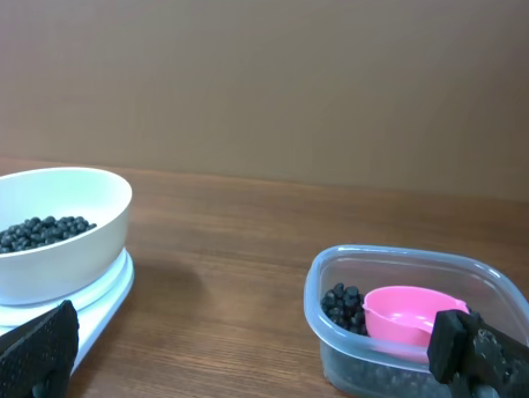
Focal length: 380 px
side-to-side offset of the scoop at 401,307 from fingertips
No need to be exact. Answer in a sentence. The left/right gap between the gripper fingers and the scoop at 401,307 measures 11 centimetres to the right.
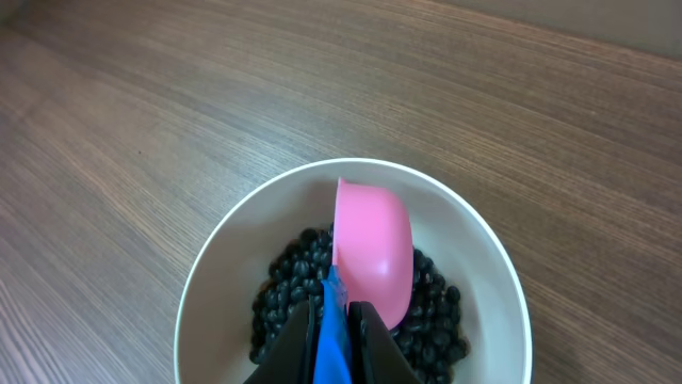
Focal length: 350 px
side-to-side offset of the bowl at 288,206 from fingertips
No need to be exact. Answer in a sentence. The left/right gap between the gripper fingers and the bowl at 288,206 measures 3 centimetres to the left.
